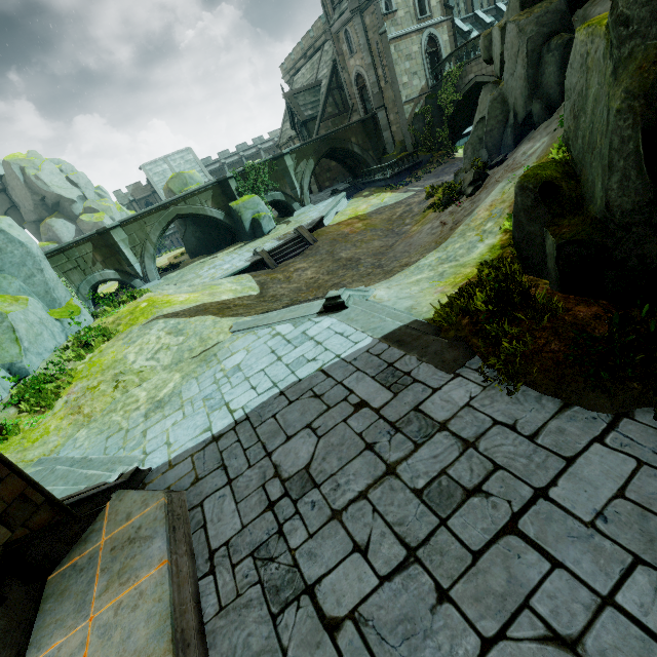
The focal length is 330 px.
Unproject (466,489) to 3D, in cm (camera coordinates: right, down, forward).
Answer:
(158, 184, 376)

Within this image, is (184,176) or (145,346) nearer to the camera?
(145,346)

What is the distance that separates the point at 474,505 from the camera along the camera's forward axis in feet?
11.8

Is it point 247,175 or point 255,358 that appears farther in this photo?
point 247,175

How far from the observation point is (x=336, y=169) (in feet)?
125

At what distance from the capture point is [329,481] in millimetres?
4523

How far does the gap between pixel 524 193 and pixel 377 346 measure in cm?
390

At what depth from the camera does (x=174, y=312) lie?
42.9 ft

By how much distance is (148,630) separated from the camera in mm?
3459

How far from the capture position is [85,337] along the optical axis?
12.3 metres

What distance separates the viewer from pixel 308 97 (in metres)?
36.2

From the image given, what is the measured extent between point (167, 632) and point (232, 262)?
19915 millimetres

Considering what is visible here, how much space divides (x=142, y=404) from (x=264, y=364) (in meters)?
3.57

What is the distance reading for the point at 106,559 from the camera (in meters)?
4.45

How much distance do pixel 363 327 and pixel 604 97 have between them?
5.40 m

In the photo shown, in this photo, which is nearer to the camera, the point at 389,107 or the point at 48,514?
the point at 48,514

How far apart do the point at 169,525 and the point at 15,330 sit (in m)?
11.8

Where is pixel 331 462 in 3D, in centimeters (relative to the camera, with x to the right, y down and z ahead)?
(4, 195, 479)

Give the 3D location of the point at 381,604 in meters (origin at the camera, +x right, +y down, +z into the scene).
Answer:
(0.51, 2.64, 3.15)

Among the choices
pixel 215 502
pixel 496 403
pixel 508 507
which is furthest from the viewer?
pixel 215 502

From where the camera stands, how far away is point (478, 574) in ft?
10.1

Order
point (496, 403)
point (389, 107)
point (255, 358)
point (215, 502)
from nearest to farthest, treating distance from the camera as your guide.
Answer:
point (496, 403) < point (215, 502) < point (255, 358) < point (389, 107)

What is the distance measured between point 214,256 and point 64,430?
65.2 ft
